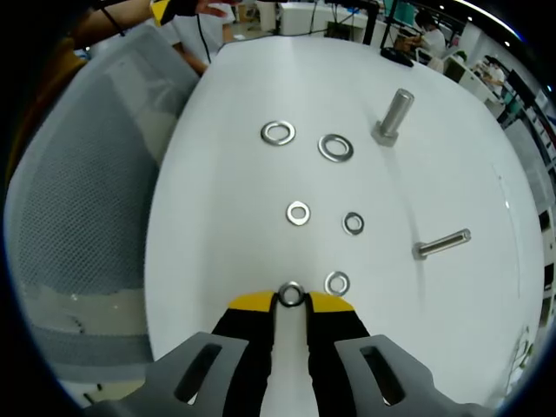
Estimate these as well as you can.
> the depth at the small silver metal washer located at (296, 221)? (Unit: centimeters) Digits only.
14.1
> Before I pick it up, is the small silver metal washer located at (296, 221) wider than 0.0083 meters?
Yes
